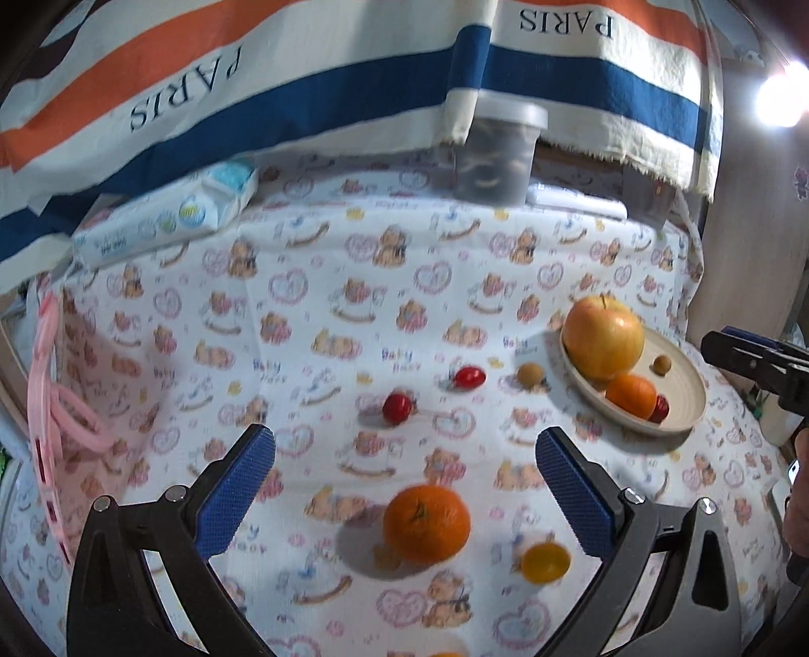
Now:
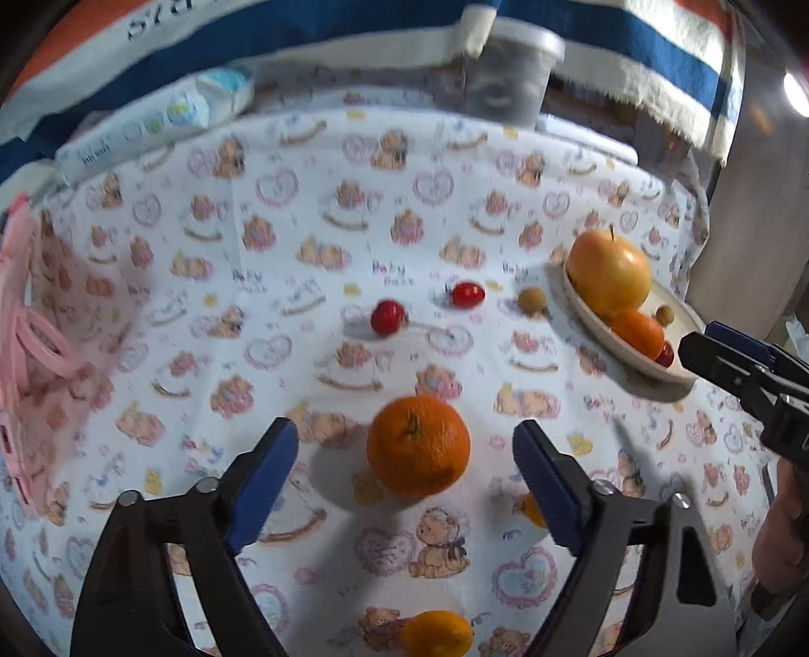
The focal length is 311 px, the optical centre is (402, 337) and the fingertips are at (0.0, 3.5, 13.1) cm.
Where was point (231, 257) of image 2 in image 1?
[251, 349]
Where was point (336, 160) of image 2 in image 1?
[341, 260]
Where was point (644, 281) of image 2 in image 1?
[637, 343]
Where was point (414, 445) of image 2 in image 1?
[422, 527]
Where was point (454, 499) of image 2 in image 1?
[459, 563]
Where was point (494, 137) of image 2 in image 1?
[486, 221]
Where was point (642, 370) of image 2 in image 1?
[636, 429]
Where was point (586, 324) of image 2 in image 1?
[582, 393]
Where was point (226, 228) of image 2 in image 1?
[244, 322]
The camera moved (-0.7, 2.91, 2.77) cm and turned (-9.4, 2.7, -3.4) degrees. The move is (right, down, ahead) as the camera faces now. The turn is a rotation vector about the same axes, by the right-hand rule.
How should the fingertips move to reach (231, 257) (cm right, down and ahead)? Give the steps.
Same point in image 1: (251, 349)
Lens distortion: too large to triangulate
Estimated depth ≈ 24.3 cm
Right of the camera ≈ -15.4 cm
Down from the camera ≈ -7.1 cm
From the fingertips = (right, down, depth) - fingertips = (-15.4, -7.1, 24.3) - (0.0, 3.5, 13.1) = (-15.4, -10.6, 11.2) cm
Would the fingertips close on that exact spot? no
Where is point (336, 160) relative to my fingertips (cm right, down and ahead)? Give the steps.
Same point in image 1: (341, 260)
Lens distortion: too large to triangulate
Estimated depth ≈ 21.4 cm
Right of the camera ≈ -5.3 cm
Down from the camera ≈ -14.0 cm
From the fingertips = (right, down, depth) - fingertips = (-5.3, -14.0, 21.4) - (0.0, 3.5, 13.1) = (-5.3, -17.5, 8.3) cm
Would the fingertips close on that exact spot? no
